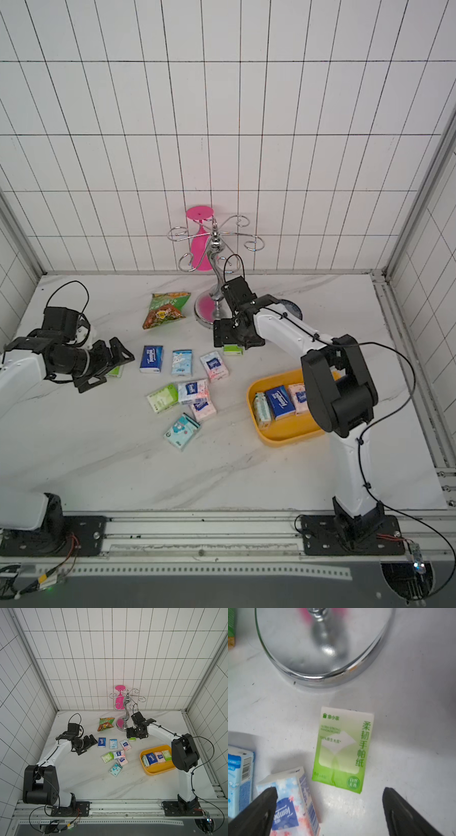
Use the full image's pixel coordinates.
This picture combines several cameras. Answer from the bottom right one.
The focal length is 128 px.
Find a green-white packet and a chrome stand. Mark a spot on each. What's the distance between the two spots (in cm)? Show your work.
Green-white packet: pixel (342, 749), depth ≈ 12.3 cm
Chrome stand: pixel (322, 667), depth ≈ 13.3 cm
Offset across the image ≈ 8.0 cm
Depth offset = 13.3 - 12.3 = 1.0 cm
Straight-line distance = √(offset across the image² + depth offset²) = √(8.0² + 1.0²) = 8.1 cm
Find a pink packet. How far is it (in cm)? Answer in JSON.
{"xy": [290, 805], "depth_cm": 13.8}
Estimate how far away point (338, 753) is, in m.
0.12
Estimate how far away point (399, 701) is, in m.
0.14
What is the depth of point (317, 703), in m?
0.15
